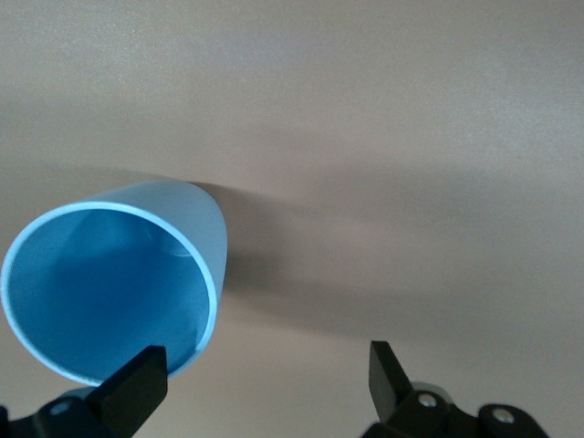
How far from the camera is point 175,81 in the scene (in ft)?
0.685

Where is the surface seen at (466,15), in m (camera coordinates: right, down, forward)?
(0.099, -0.117, 0.200)

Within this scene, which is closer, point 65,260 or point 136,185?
point 65,260

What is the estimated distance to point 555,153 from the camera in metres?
0.223

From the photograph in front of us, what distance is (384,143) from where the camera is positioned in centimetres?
22.1

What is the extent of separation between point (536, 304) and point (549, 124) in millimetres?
127

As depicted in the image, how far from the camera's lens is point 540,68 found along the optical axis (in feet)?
0.685

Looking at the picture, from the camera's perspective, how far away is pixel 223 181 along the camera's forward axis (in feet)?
0.742

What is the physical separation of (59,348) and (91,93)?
148 millimetres

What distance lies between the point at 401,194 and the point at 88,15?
214 millimetres

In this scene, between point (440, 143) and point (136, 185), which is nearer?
point (136, 185)

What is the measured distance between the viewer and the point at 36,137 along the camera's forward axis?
0.712ft

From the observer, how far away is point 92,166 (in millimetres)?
223

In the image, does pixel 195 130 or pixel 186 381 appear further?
pixel 186 381

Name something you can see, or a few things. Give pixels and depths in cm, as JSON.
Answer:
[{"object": "cup", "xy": [109, 292], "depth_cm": 18.1}]

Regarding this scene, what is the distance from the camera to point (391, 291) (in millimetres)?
250

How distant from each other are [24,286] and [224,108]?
137mm

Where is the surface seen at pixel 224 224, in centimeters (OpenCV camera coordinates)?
(-4.5, 0.3, 22.9)
